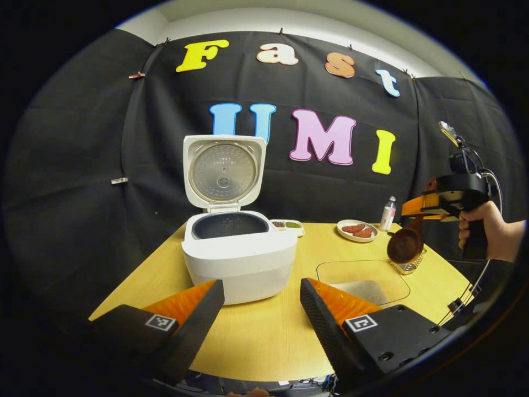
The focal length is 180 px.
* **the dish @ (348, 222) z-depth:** 32 in.
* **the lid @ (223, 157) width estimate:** 9 in.
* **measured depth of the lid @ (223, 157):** 19 in.
